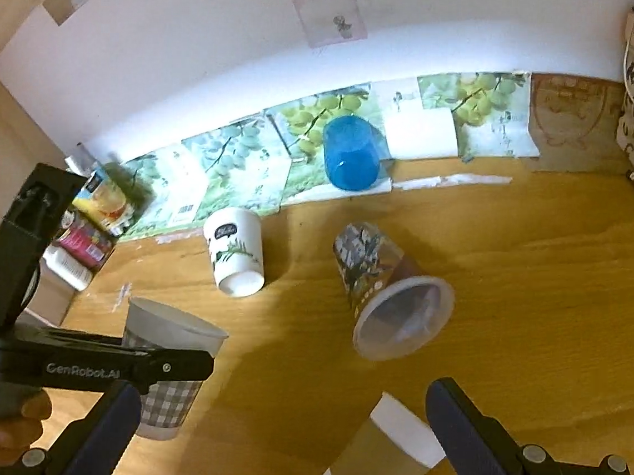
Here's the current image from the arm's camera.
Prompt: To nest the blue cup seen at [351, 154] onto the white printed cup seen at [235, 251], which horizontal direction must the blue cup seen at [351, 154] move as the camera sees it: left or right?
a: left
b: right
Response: a: left

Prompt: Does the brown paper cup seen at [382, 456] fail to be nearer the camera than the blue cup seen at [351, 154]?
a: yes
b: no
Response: b: no

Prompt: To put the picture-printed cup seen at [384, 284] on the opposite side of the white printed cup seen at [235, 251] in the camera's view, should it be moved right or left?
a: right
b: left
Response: b: left

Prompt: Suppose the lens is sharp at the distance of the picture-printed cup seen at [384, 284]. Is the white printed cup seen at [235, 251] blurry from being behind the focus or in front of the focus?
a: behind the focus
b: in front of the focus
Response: a: behind the focus

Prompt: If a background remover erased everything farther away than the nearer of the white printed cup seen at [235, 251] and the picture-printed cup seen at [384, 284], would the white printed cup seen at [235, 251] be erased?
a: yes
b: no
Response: a: yes

